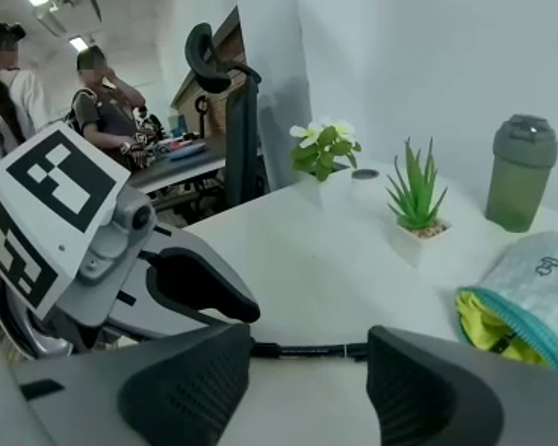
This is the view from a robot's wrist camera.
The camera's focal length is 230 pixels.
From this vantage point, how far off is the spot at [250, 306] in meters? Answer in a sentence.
It's about 0.182 m away.

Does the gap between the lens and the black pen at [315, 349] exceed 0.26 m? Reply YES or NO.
NO

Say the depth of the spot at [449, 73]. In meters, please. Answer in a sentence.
The depth is 0.353 m.

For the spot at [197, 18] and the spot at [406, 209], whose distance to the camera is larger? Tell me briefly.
The spot at [197, 18], I'd say.

